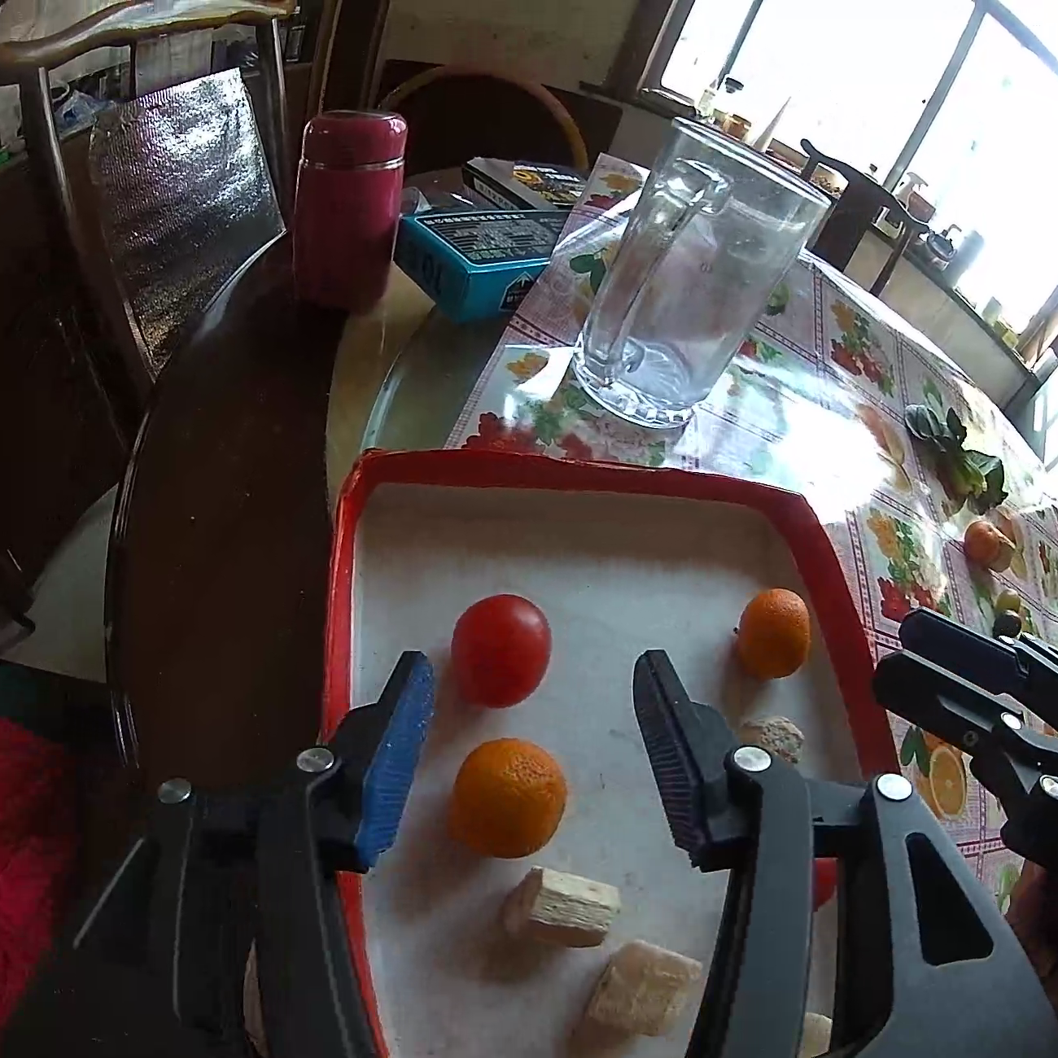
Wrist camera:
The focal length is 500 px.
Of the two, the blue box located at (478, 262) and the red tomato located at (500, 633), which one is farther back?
blue box
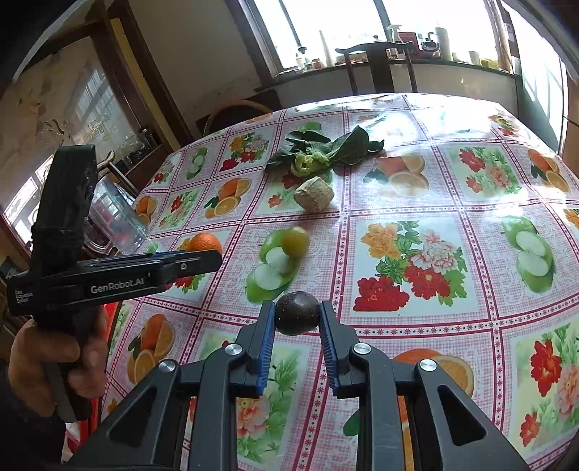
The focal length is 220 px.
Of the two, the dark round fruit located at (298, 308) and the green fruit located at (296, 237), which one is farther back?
green fruit
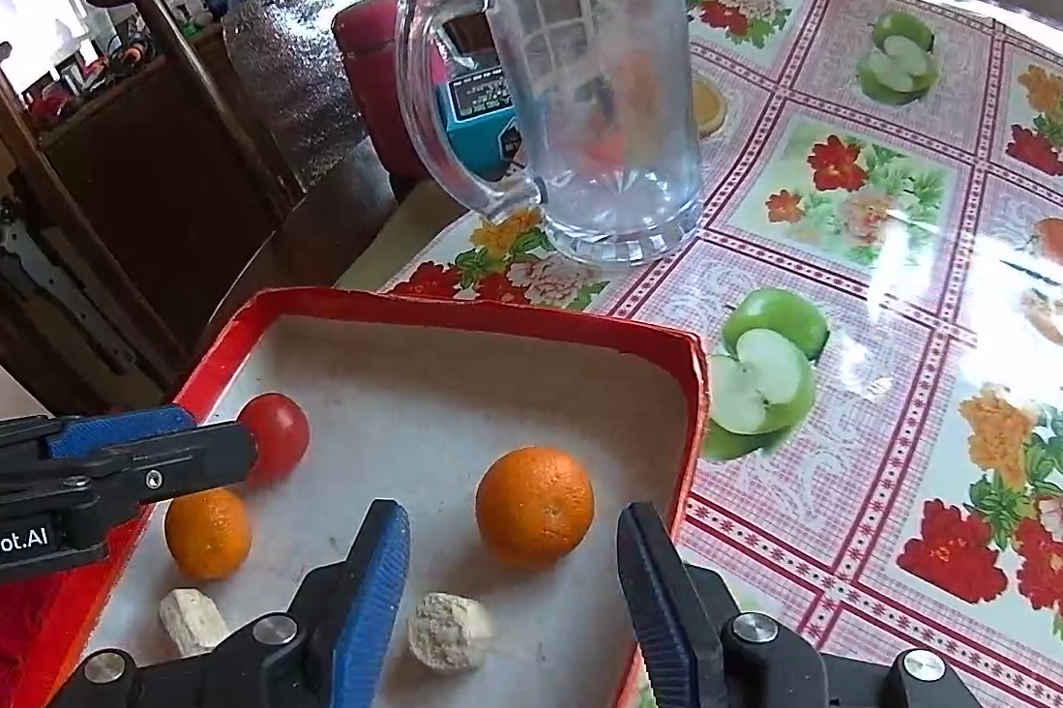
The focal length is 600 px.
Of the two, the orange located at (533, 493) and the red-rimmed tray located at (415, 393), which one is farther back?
red-rimmed tray
